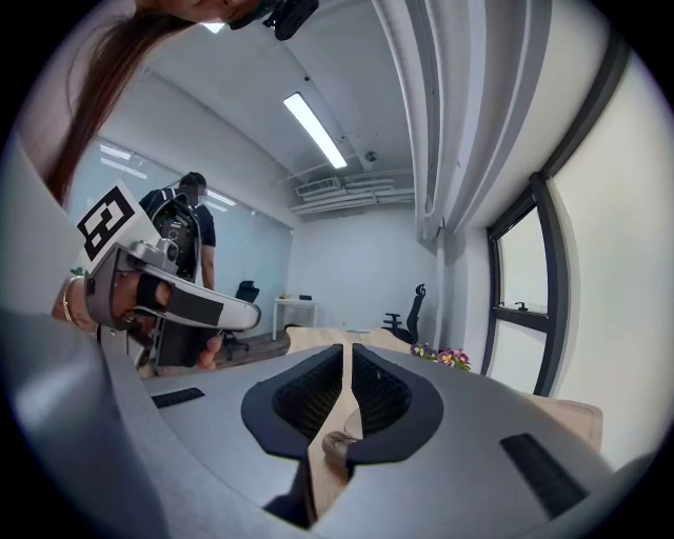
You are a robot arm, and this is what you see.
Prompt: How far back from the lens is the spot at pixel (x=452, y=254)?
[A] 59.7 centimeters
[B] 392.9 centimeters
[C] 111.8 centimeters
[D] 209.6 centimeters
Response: [D] 209.6 centimeters

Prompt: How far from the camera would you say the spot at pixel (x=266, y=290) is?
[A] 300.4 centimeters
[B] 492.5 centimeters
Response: [A] 300.4 centimeters

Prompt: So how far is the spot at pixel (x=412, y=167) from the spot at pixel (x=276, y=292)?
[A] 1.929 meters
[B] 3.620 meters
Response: [B] 3.620 meters

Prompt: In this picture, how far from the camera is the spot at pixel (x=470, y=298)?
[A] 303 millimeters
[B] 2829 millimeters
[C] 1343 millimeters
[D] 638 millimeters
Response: [C] 1343 millimeters

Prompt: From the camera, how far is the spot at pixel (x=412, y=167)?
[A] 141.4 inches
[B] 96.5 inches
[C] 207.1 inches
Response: [B] 96.5 inches

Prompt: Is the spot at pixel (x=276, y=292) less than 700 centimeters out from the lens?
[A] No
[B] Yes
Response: [B] Yes

